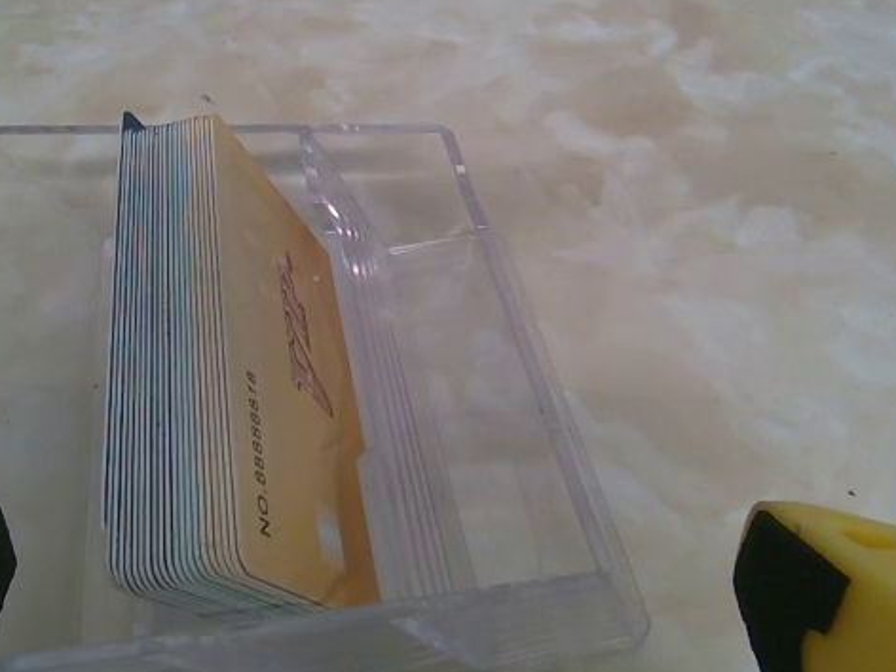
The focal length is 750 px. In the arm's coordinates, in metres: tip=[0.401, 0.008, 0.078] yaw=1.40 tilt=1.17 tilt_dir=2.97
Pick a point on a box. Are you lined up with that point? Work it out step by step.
Box: pixel (498, 555)
Going straight down, the gripper lands at: (369, 663)
Gap right in the image ≈ 0.027 m
Gap up in the image ≈ 0.020 m
Image right, in the arm's axes = (cos(yaw), sin(yaw)) = (cos(1.40), sin(1.40)) = (0.170, 0.985)
Image up, in the arm's axes = (-sin(yaw), cos(yaw)) = (-0.985, 0.170)
Move = gap right * image right + gap up * image up = 0.027 * (0.170, 0.985) + 0.020 * (-0.985, 0.170) = (-0.015, 0.030) m
Goal = tip + move = (0.401, 0.008) + (-0.015, 0.030) = (0.386, 0.038) m
Distance to move = sqrt((-0.015)^2 + 0.030^2) = 0.034 m
Lined up (within 0.02 m)? 0.034 >= 0.02, so no
